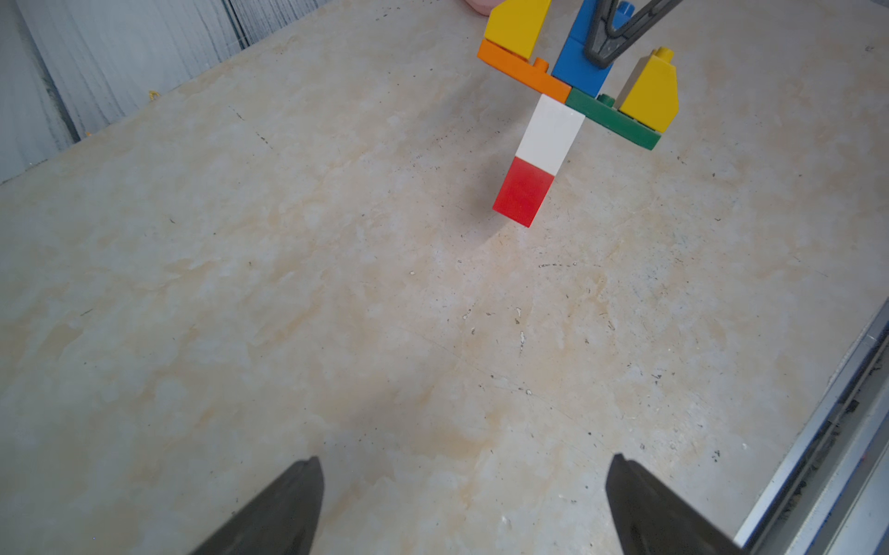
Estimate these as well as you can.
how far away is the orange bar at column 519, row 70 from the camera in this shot about 0.176 m
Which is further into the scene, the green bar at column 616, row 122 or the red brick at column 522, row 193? the red brick
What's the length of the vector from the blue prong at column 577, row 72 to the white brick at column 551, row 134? about 0.041 m
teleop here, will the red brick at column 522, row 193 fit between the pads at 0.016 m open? no
